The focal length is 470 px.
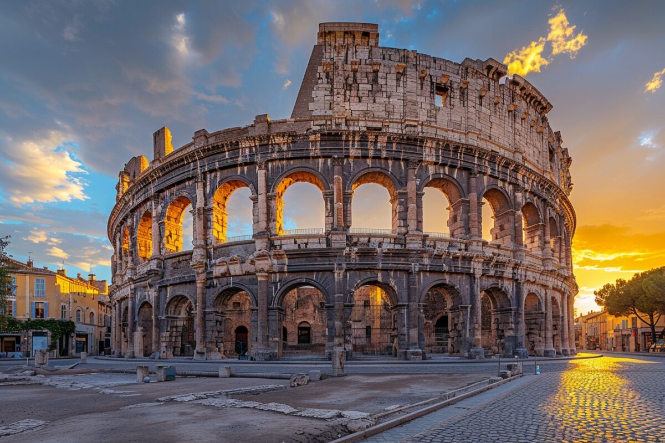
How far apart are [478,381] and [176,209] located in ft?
54.5

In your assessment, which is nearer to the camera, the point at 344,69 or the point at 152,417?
the point at 152,417

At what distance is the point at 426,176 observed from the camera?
64.5ft

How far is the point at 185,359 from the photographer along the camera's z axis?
19938 millimetres

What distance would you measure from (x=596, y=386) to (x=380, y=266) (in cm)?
863

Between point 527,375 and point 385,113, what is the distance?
11.6m

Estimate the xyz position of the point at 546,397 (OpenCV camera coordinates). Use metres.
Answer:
(4.19, 3.44, 9.13)

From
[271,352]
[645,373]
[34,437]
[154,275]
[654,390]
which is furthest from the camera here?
[154,275]

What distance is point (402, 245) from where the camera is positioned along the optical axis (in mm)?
18672

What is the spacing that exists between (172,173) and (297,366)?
11.4 meters

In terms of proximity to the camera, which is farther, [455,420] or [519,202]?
[519,202]

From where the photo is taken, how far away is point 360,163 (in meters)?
19.2

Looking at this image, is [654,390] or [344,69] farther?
[344,69]

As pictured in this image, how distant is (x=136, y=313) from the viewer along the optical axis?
23297 mm

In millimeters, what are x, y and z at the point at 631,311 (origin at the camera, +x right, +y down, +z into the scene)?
(27133, 8173, 42344)

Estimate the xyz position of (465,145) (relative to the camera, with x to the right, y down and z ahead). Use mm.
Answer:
(5671, -3232, 19938)

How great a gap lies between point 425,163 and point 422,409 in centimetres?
1377

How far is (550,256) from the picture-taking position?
23031mm

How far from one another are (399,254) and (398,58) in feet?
28.6

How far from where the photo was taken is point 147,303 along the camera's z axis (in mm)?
23172

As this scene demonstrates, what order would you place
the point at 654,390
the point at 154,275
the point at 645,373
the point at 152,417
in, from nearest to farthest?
the point at 152,417
the point at 654,390
the point at 645,373
the point at 154,275

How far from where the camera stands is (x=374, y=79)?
2012 cm

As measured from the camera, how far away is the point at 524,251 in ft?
69.5
